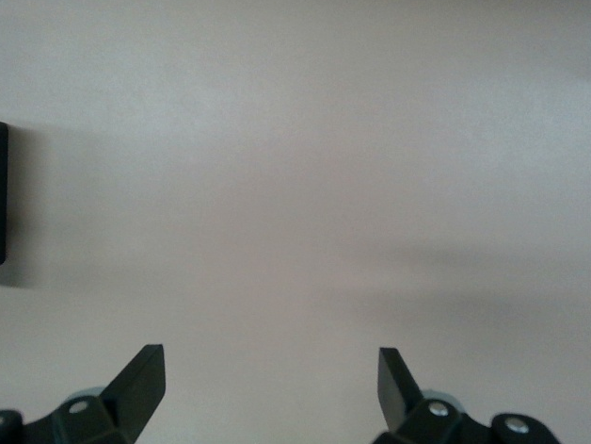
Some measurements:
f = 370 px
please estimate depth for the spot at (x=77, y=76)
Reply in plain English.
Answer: The camera is 20.9 inches from the spot at (x=77, y=76).
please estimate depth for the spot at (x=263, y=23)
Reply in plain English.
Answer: The camera is 19.8 inches from the spot at (x=263, y=23).
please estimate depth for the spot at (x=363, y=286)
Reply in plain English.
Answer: The camera is 21.9 inches from the spot at (x=363, y=286).
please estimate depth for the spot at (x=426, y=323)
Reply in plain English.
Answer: The camera is 22.0 inches from the spot at (x=426, y=323).
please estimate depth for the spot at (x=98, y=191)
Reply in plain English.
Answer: The camera is 21.9 inches from the spot at (x=98, y=191).
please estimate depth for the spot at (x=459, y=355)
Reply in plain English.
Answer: The camera is 22.2 inches from the spot at (x=459, y=355).
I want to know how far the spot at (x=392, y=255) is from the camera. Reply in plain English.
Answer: I'd estimate 21.5 inches.
